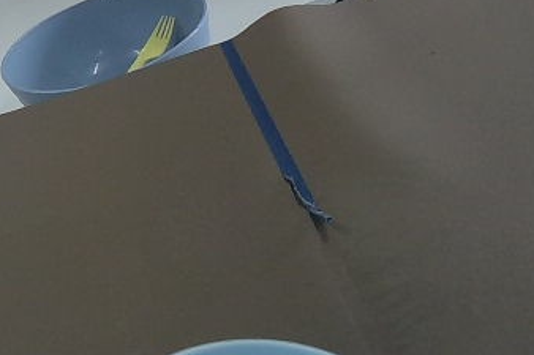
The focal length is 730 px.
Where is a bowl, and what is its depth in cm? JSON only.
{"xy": [86, 46], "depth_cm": 73.3}
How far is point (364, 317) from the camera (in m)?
0.330
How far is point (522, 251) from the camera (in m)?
0.335
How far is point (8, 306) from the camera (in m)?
0.402
